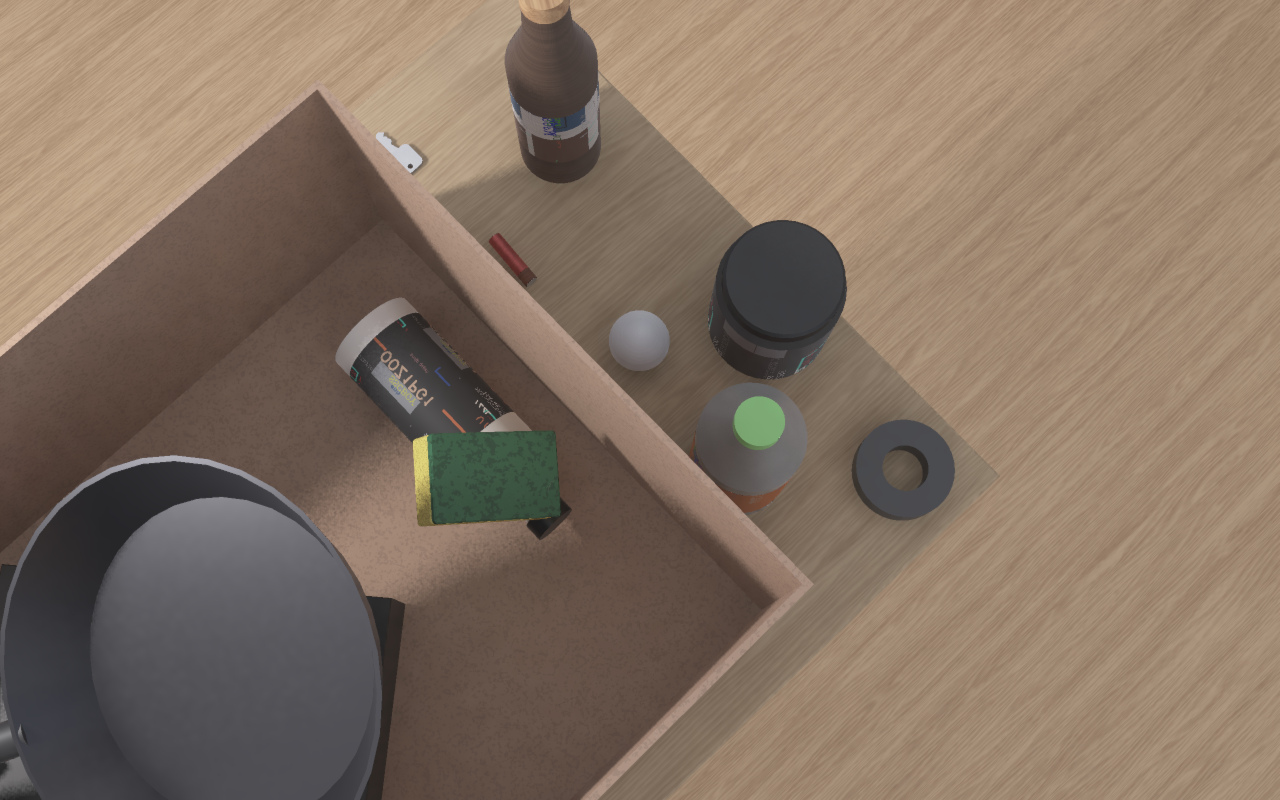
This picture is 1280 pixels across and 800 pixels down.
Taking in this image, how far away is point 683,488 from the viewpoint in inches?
31.68

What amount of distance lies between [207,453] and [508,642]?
250mm

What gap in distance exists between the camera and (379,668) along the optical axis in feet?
2.26

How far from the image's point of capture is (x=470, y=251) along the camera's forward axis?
0.78m

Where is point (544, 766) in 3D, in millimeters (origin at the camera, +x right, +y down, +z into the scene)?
(-64, 245, 910)

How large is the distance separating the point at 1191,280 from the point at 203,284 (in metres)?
1.52

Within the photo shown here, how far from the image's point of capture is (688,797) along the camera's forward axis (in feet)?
5.84

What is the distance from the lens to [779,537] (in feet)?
3.11

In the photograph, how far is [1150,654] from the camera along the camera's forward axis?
1827 mm

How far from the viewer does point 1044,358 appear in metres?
1.91

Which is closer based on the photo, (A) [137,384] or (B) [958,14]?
(A) [137,384]

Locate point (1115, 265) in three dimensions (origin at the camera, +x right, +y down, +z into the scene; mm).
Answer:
(680, -192, 1945)

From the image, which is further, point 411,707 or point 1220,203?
point 1220,203

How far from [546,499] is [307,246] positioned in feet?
0.81

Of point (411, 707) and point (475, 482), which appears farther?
point (411, 707)

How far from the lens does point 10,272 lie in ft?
6.30

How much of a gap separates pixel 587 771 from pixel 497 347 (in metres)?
0.30

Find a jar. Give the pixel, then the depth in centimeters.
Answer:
(776, 299), 87.2 centimeters
